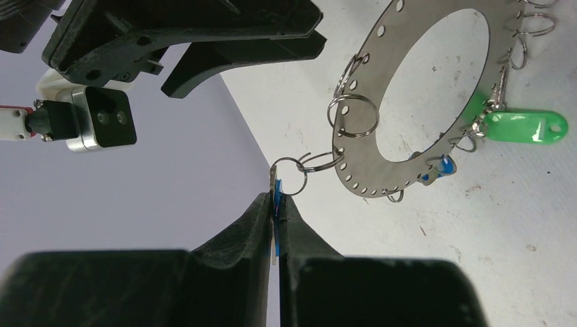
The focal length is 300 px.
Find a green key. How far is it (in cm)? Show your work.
Location: (535, 127)
Opposite edges: (525, 110), (525, 142)
Size in pixels = 142 - 110 = 32 px
True size ~ 2.2 cm
Depth = focal length * true size / size in pixels = 300 * 2.2 / 32 = 20.6 cm
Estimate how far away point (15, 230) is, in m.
0.532
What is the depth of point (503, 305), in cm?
28.4
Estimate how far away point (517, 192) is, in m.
0.229
